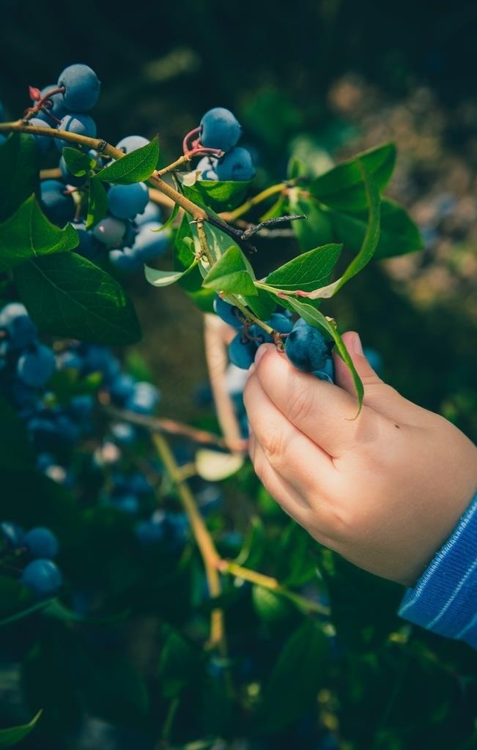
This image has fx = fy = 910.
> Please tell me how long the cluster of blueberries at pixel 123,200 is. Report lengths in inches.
About 2.4 in, I think.
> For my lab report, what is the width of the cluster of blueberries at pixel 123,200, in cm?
Around 3.6 cm, I'd say.
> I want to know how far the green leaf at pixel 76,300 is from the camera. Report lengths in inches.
Depth: 10.6 in.
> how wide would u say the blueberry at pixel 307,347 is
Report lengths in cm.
I'd put it at 1.4 cm.
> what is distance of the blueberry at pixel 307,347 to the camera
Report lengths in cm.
About 23.8 cm from the camera.
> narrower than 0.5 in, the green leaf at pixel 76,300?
No.
